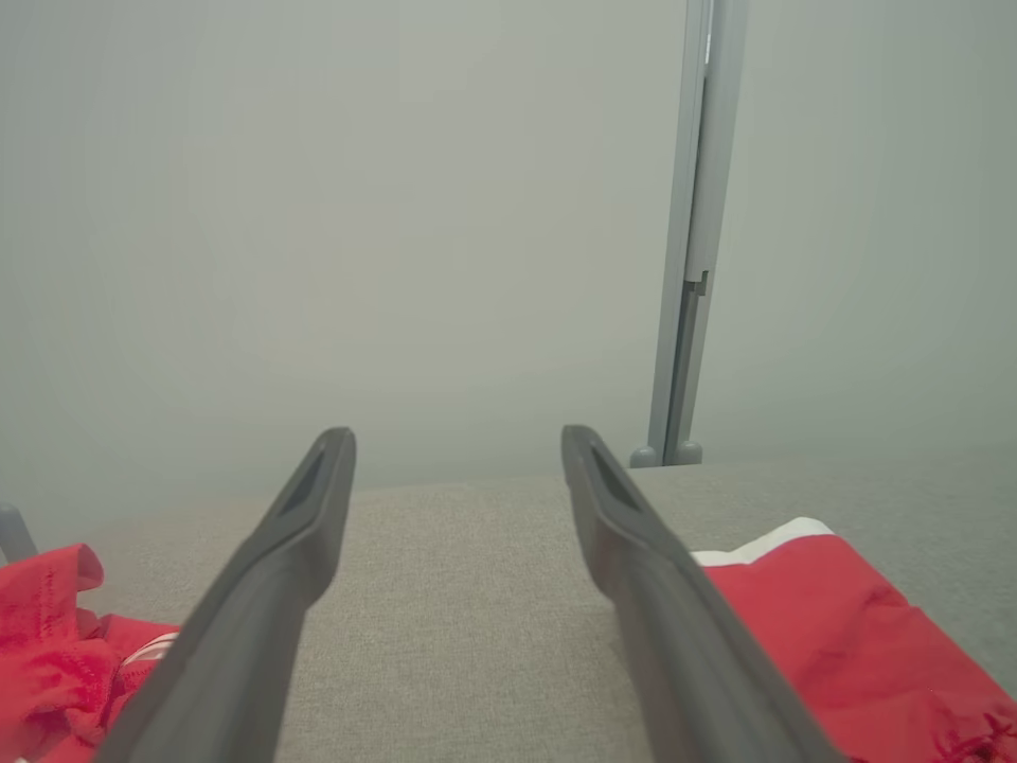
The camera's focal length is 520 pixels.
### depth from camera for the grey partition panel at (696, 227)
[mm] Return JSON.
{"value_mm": 704}

